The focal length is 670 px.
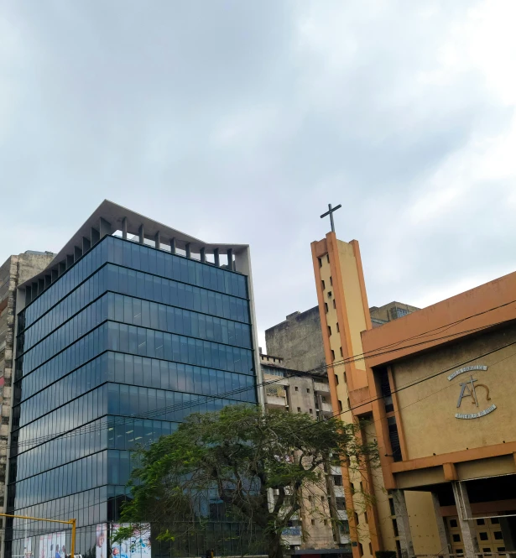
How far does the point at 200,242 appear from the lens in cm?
7719

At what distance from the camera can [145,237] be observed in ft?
245

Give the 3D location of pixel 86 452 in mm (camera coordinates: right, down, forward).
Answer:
(-16132, 16290, 63062)

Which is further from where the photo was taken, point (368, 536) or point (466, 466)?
point (368, 536)

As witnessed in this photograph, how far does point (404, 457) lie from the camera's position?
38.1 m

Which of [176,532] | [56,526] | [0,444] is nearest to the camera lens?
[176,532]

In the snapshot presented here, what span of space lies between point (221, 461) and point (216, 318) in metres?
37.8

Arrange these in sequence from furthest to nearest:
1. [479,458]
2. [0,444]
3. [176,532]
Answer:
[0,444], [176,532], [479,458]

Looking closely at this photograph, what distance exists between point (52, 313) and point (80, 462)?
1967 cm

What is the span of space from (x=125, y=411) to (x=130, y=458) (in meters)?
4.56

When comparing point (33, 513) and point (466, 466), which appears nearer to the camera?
point (466, 466)

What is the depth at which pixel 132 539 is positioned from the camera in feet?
185

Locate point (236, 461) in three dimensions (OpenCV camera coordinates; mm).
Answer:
(-1220, 10180, 37594)

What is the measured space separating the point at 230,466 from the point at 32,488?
138ft

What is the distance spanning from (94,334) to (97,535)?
748 inches

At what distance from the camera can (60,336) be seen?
73188mm

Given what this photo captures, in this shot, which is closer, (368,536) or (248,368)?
(368,536)

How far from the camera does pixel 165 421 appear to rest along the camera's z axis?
65438 millimetres

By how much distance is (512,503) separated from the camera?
3909 centimetres

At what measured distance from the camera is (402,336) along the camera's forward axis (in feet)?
129

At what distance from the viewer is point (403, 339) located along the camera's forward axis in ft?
128

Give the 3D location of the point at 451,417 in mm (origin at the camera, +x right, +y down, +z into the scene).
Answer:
(10458, 7470, 36281)

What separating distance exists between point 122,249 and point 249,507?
38.5 m
